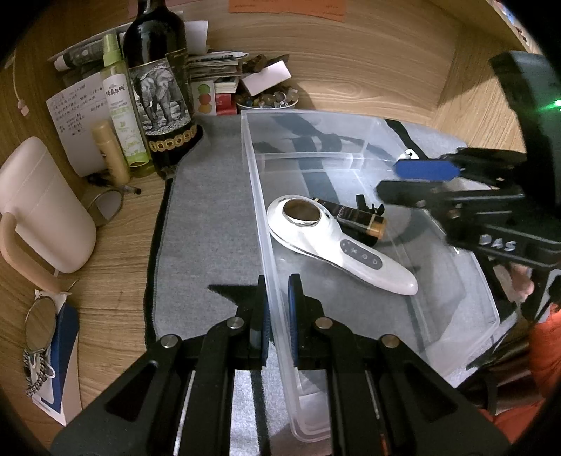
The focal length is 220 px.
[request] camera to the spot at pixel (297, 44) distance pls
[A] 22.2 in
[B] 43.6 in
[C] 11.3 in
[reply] [C] 11.3 in
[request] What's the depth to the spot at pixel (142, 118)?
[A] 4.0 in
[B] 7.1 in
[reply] [B] 7.1 in
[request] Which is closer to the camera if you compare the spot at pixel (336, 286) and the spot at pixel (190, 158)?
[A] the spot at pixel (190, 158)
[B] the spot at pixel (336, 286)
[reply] [B] the spot at pixel (336, 286)
